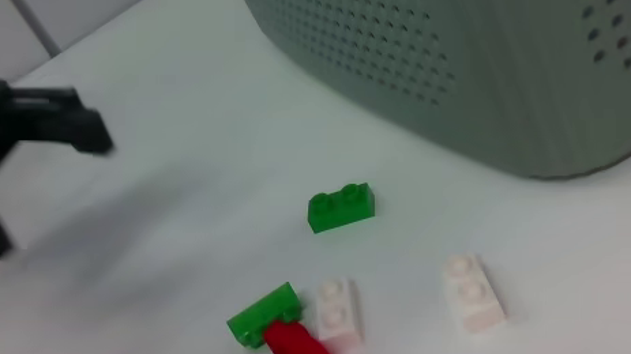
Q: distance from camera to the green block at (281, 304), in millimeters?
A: 353 mm
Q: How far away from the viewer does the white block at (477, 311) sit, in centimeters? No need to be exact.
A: 31 cm
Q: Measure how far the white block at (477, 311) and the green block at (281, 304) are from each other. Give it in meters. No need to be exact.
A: 0.09 m
